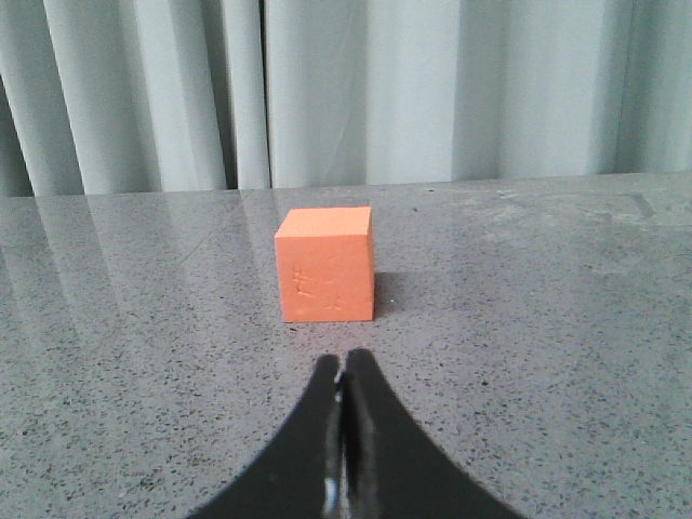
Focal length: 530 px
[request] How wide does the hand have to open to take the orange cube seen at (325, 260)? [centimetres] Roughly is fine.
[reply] 6 cm
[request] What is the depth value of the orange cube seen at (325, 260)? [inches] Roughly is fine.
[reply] 13 in
